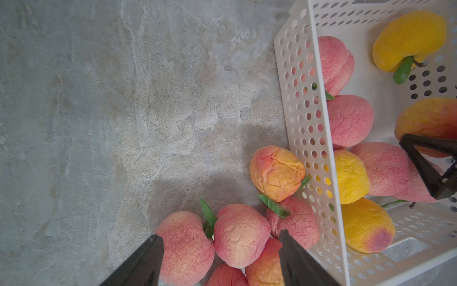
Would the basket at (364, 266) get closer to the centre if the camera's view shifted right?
yes

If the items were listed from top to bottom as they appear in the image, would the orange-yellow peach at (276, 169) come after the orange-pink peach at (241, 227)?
no

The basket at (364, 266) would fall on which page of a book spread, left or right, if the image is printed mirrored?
left

